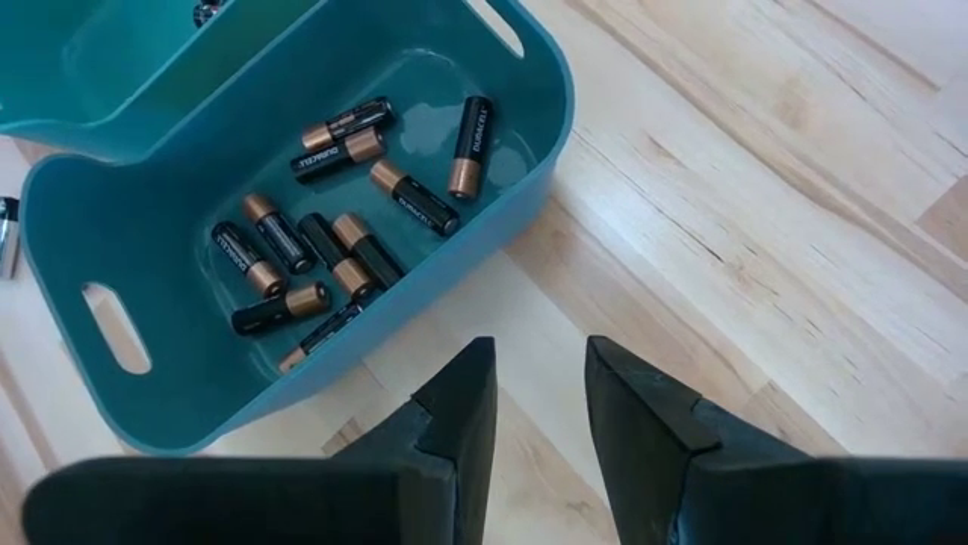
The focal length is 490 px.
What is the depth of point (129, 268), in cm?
22.4
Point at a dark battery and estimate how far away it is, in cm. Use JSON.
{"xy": [230, 239], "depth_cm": 25.3}
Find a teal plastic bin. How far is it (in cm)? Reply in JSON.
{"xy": [118, 218], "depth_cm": 22.7}
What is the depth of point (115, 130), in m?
0.240
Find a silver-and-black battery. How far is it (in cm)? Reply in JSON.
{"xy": [8, 252], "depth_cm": 29.3}
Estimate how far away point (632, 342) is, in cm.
21.8
